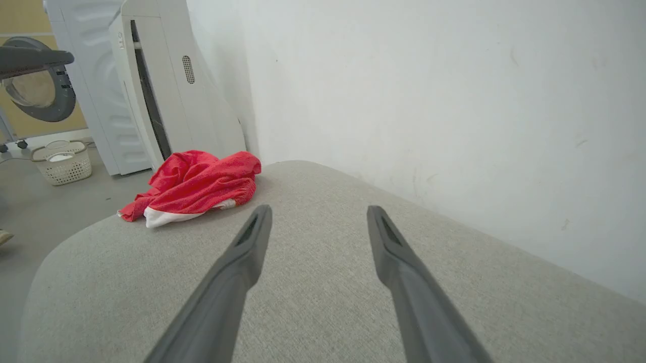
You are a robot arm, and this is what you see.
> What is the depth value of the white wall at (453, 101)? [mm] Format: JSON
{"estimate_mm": 439}
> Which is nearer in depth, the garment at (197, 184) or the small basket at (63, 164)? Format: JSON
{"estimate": "garment"}
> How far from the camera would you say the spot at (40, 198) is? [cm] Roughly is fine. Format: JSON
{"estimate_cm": 119}
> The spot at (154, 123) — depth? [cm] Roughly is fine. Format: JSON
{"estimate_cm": 81}
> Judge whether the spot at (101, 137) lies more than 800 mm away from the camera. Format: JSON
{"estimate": true}
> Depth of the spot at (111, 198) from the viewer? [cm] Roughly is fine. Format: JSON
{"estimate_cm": 115}
